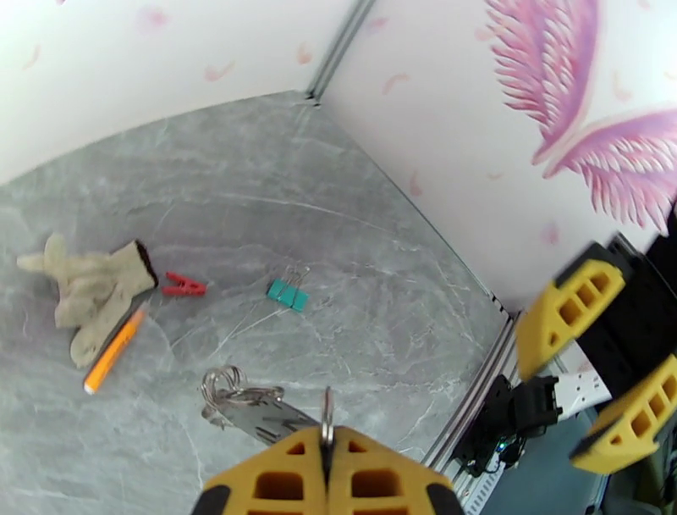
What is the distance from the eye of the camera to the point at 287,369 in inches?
16.83

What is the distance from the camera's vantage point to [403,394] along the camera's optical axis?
477mm

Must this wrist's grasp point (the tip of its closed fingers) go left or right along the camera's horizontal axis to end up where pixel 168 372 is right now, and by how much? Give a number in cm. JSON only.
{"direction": "left", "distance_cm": 18.9}

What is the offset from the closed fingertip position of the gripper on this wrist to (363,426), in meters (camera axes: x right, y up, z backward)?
(0.039, -0.161, -0.337)

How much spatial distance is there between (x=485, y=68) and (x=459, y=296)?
1.500 feet

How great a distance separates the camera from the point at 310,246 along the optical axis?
54.9 cm

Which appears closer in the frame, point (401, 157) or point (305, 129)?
point (305, 129)

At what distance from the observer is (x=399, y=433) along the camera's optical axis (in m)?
0.440

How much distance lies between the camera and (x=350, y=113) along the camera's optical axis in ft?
2.696

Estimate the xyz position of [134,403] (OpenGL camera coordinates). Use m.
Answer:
(-0.218, -0.153, -0.323)

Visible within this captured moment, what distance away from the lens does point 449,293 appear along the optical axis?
24.83 inches

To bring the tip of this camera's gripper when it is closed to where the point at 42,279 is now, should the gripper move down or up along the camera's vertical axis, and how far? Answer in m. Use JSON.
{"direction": "up", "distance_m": 0.030}

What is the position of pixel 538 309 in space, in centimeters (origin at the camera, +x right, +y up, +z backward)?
(8.7, -1.8, -12.8)

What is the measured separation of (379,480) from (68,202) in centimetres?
53.3

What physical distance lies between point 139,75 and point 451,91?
59.9 centimetres

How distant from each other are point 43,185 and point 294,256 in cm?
42.5

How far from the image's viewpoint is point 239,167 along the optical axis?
572mm

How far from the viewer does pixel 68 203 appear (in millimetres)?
397

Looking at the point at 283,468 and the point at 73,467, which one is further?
the point at 73,467

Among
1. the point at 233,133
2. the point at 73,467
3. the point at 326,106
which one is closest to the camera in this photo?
the point at 73,467

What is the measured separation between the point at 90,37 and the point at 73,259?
1.045 feet

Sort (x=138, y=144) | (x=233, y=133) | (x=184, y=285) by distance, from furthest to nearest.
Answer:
(x=233, y=133) → (x=138, y=144) → (x=184, y=285)

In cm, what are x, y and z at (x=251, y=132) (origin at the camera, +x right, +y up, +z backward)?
(-15.2, 25.3, -63.6)

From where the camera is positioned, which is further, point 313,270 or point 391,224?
point 391,224

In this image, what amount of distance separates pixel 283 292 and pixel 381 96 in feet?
1.772

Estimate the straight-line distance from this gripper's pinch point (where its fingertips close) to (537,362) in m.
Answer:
0.080

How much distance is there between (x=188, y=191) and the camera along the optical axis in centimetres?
50.3
